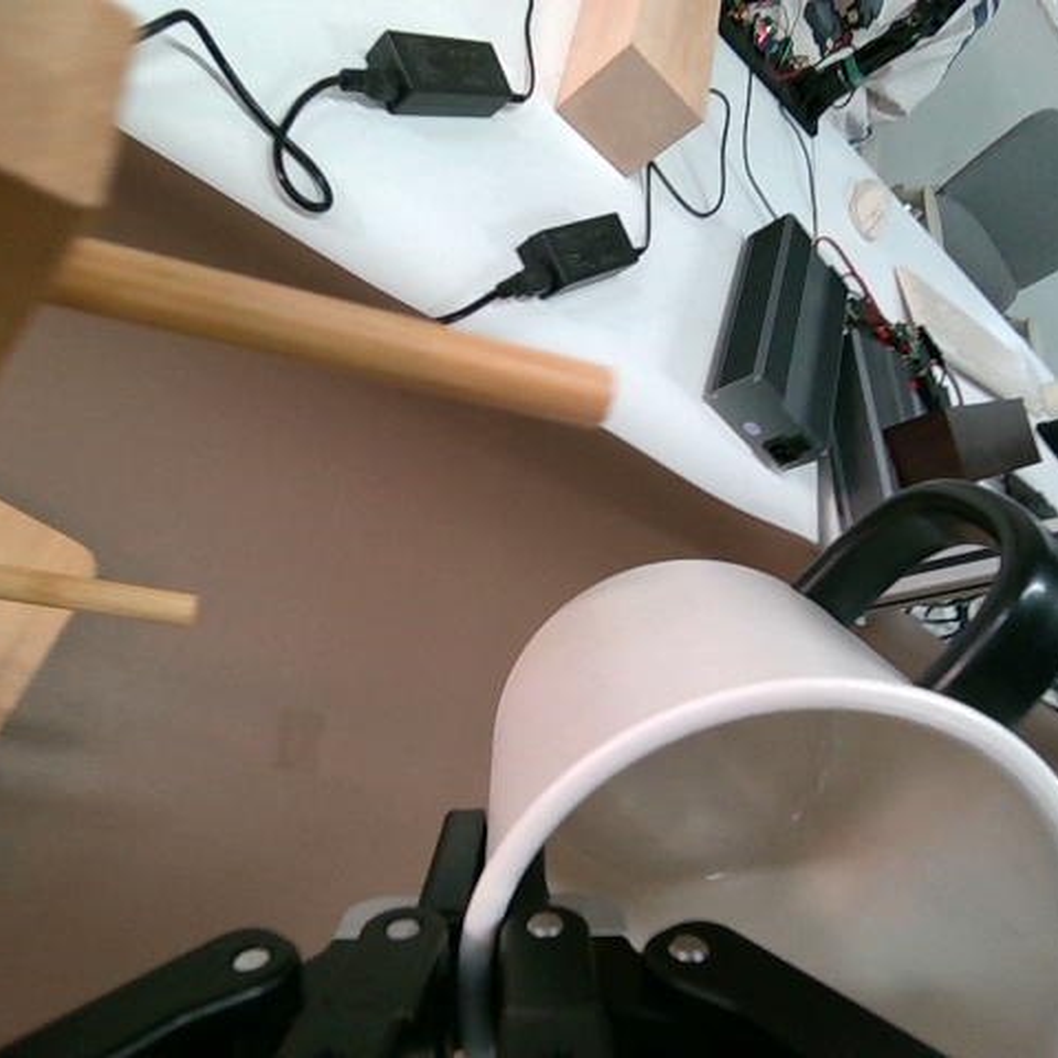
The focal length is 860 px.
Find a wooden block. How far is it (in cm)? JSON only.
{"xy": [631, 78], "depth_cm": 69.9}
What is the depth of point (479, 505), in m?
0.55
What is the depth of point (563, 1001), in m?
0.09
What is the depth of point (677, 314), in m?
0.78
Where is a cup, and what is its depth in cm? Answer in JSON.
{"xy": [721, 748], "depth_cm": 19.4}
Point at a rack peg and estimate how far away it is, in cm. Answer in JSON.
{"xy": [325, 333], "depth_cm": 11.4}
